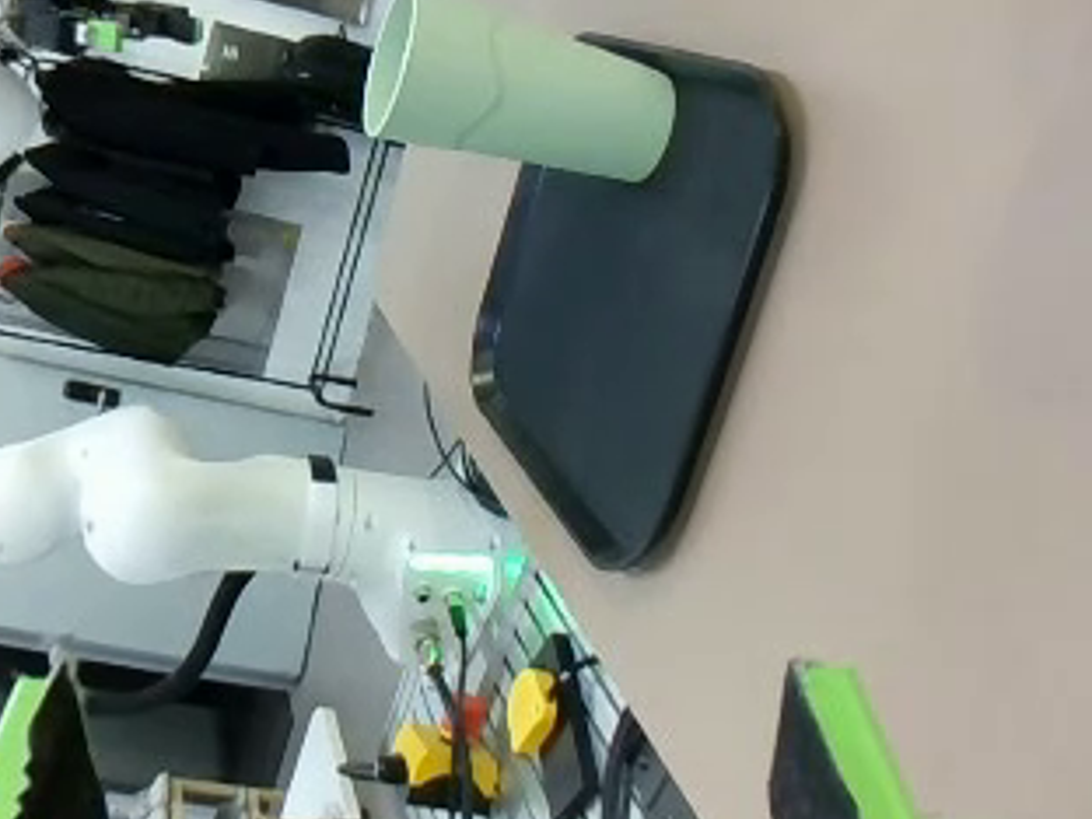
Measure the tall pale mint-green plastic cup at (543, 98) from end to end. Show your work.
True size ~ 17.2 cm
Edges: (373, 56), (671, 130)
Size in pixels = sqrt((671 - 373)**2 + (130 - 56)**2) = 307 px
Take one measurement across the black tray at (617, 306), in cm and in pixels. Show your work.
True size ~ 26.5 cm
Edges: (549, 505), (699, 57)
Size in pixels = sqrt((699 - 549)**2 + (505 - 57)**2) = 472 px
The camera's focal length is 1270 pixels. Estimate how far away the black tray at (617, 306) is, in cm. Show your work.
Distance from the camera = focal length * true size / size in pixels = 1270 * 26.5 / 472 = 71.3 cm
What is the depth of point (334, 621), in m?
4.764
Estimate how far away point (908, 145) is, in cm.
47.6
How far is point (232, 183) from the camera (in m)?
4.363
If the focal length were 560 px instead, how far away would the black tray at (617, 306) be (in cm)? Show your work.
Distance from the camera = focal length * true size / size in pixels = 560 * 26.5 / 472 = 31.4 cm
